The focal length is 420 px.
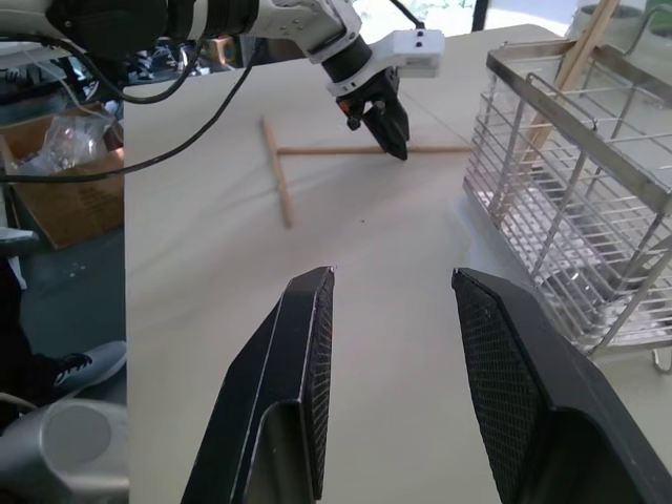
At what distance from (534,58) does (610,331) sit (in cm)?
21.0

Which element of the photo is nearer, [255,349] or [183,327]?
[255,349]

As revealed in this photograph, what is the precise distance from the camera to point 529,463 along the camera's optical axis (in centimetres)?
6.1

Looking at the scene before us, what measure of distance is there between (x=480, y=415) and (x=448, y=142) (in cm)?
45.9

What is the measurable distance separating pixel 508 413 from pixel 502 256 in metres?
0.302

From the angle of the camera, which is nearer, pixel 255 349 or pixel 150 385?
pixel 255 349

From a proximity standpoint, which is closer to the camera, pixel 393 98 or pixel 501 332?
pixel 501 332

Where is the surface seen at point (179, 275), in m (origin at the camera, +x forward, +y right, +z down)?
(0.355, -0.131, 0.020)

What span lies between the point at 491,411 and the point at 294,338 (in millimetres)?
38

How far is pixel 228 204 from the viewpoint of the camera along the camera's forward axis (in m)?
0.424

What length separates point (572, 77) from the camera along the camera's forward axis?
0.994 ft

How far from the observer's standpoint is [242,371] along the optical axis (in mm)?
64

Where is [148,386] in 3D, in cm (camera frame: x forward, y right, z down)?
(28.1, -12.6, 9.3)

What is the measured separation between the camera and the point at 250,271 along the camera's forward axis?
354 millimetres

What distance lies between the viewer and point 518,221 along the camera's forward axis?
0.353 m

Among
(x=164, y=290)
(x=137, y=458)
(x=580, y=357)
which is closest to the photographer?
(x=580, y=357)

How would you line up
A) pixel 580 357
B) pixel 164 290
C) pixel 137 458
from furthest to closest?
pixel 164 290 > pixel 137 458 > pixel 580 357

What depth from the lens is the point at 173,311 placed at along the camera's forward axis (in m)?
0.327

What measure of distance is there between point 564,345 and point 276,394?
0.147 ft

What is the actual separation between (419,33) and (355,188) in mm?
160

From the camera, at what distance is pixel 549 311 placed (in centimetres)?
29.6

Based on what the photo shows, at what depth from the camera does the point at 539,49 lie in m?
0.314

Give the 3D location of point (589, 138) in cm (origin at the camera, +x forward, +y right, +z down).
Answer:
(21.7, 13.7, -6.1)
